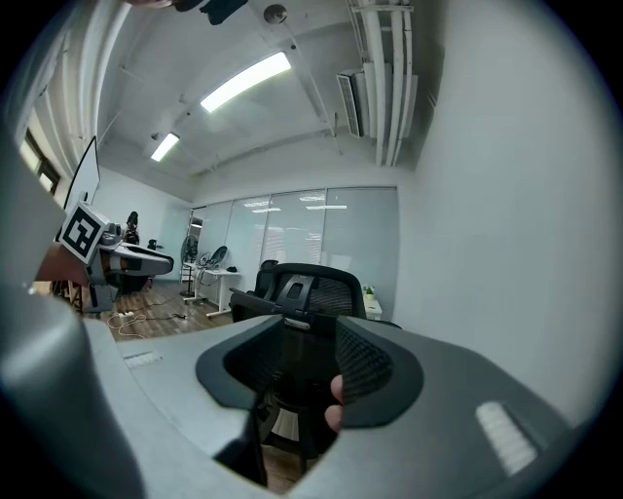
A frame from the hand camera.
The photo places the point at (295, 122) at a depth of 2.03 metres.
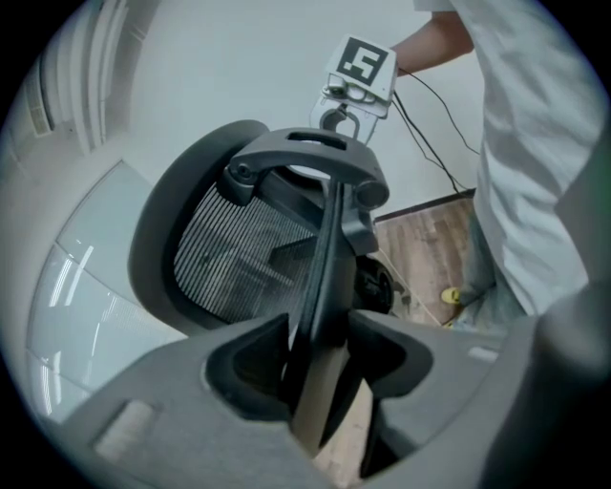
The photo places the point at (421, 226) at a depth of 0.97 metres.
